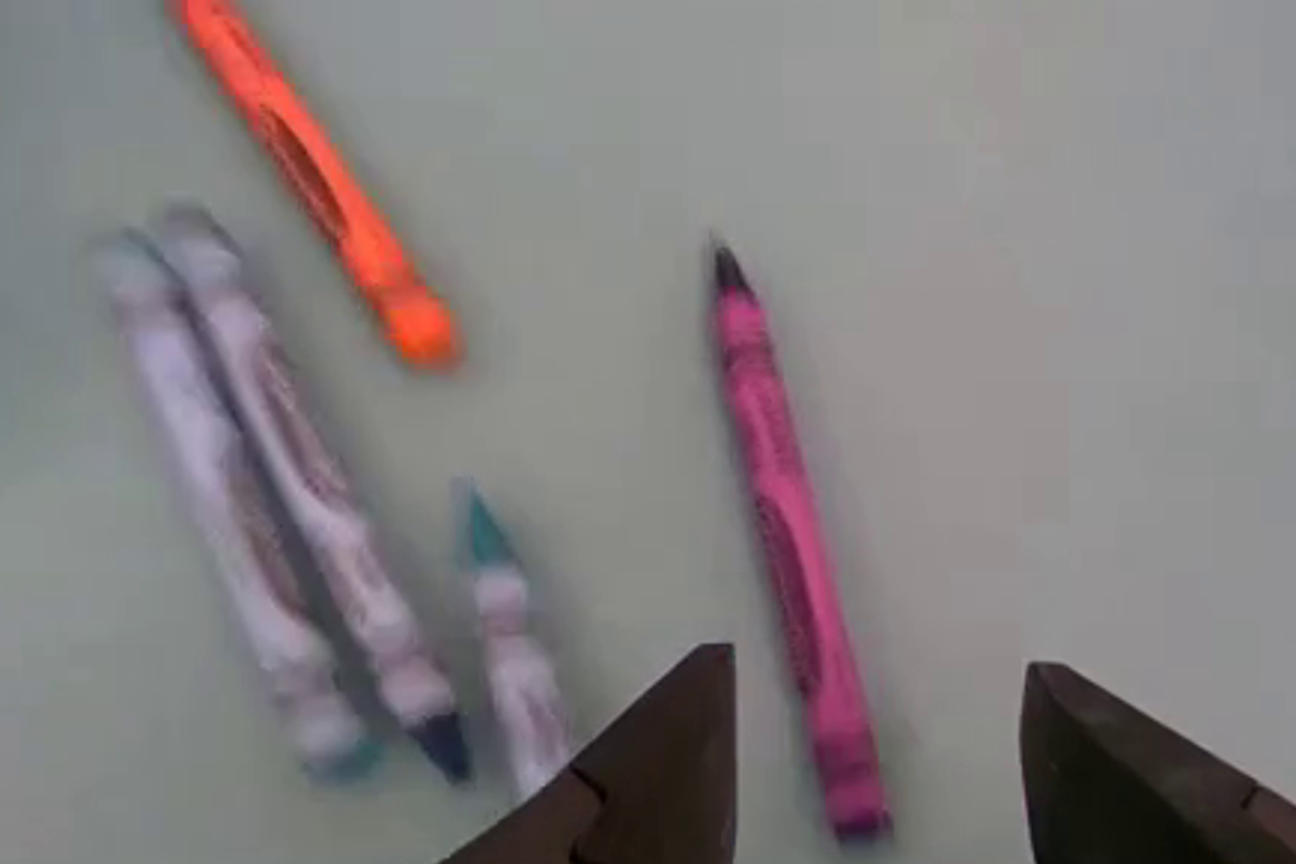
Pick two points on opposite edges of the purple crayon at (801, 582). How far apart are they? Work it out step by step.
Physical size ≈ 9.4 cm
Edges: (717, 238), (865, 840)
Size in the image = √((865 - 717)² + (840 - 238)²) = 620 px
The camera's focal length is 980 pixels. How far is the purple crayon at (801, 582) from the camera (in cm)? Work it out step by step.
Distance = focal length · physical size / size in the image = 980 · 9.4 / 620 = 14.9 cm
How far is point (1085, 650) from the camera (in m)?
0.148
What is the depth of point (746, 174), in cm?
16.2
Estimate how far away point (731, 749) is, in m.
0.090
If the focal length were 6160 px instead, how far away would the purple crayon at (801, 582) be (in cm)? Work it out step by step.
Distance = focal length · physical size / size in the image = 6160 · 9.4 / 620 = 93.4 cm
